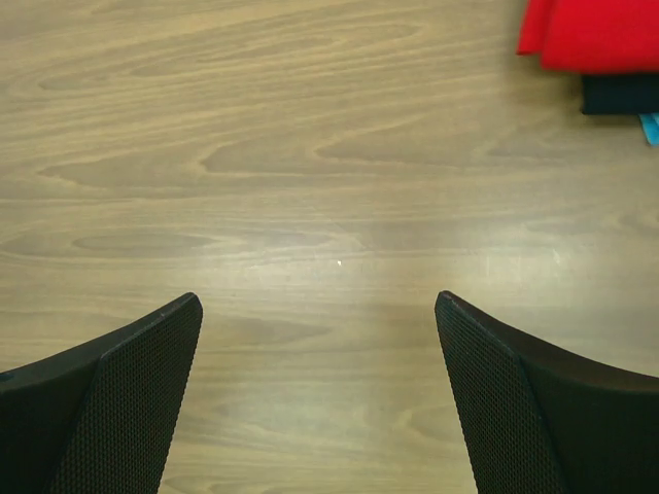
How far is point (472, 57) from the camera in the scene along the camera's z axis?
1.011 feet

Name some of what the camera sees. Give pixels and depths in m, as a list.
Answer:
- black t-shirt (621, 95): 0.250 m
- red t-shirt (592, 36): 0.228 m

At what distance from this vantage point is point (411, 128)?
31.6 centimetres

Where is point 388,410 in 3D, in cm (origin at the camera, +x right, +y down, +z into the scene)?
(4.2, 12.1, 30.4)

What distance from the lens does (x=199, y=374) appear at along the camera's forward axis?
347 millimetres

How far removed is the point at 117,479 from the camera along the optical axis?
0.307 ft

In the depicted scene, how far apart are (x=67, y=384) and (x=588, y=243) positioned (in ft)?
1.005

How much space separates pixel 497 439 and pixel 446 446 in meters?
0.222

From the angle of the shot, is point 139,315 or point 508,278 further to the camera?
point 139,315

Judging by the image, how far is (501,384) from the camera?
0.094 m

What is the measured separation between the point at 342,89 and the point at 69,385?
1.006 ft

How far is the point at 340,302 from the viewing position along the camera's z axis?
0.320 metres

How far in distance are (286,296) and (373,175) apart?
12.0cm

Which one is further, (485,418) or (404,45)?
(404,45)

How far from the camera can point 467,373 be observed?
0.386ft

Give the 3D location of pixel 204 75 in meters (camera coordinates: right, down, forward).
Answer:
(-0.117, -0.159, 0.368)

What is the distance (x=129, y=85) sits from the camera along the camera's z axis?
0.389 meters

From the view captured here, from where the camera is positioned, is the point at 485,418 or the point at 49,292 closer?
the point at 485,418
